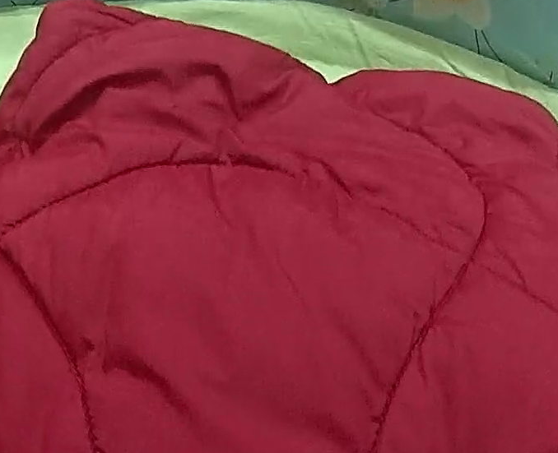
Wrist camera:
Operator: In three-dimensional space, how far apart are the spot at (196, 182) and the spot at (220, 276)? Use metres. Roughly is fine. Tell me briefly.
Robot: Straight line: 0.04 m.
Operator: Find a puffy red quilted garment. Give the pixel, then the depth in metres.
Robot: (295, 386), 0.12 m
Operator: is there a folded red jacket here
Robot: yes
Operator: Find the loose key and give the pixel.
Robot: I can't answer that: there isn't a loose key in the photo.
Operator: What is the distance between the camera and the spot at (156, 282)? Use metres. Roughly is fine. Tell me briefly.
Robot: Estimated at 0.13 m.
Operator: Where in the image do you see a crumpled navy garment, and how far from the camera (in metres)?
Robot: I don't see any crumpled navy garment in this image.
